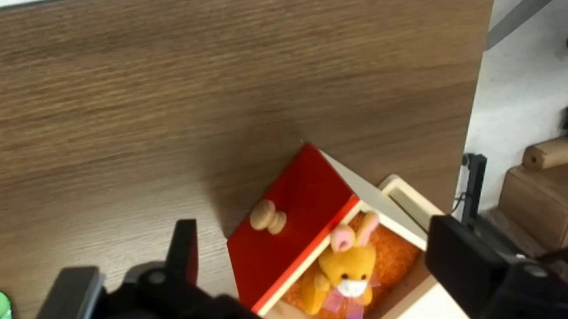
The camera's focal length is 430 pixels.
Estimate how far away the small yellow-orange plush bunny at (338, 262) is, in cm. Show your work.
Physical size ≈ 3.8 cm
Opposite edges: (316, 261), (373, 266)
Apparent size = √((373 - 316)² + (266 - 261)²) = 57 px
Distance = focal length · physical size / apparent size = 430 · 3.8 / 57 = 28.7 cm
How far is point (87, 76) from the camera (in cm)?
29.2
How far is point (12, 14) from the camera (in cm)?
26.6
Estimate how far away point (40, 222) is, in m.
0.338
